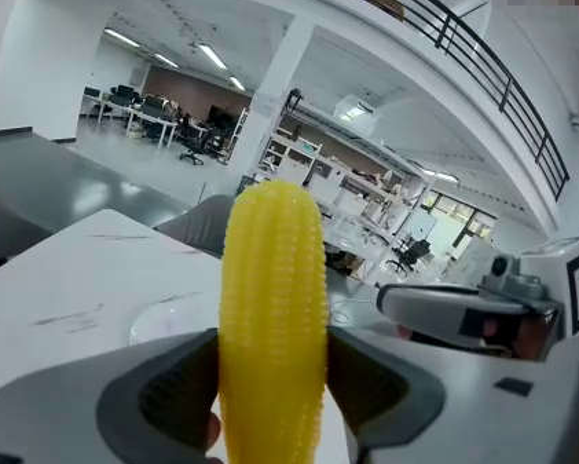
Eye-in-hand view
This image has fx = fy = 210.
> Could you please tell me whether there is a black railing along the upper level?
Yes, at the upper right.
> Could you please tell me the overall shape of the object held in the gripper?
Long and rounded, tapering slightly
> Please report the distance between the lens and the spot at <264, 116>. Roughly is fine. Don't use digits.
One hundred eighty-seven centimetres
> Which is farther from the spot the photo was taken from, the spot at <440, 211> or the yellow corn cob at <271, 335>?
The spot at <440, 211>
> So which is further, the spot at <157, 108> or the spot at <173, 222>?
The spot at <157, 108>
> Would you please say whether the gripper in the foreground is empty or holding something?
The gripper is holding something between its jaws.
